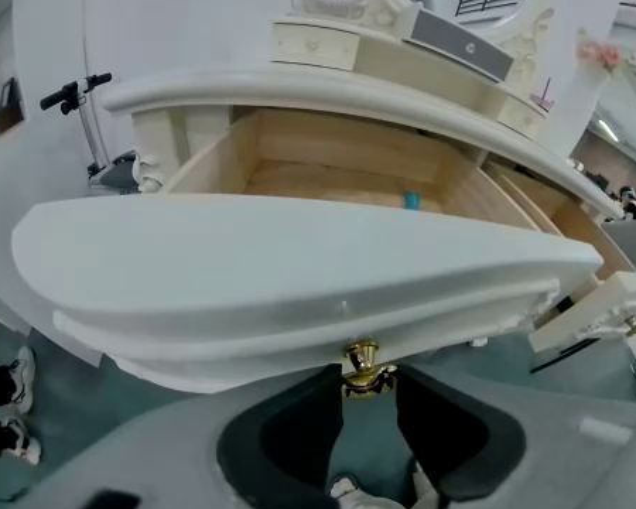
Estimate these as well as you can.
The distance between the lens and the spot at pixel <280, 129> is 28.1 cm.
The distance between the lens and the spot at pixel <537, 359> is 60.4 cm.
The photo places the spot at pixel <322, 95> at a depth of 17.0 cm.
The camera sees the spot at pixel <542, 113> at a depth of 31.3 cm.
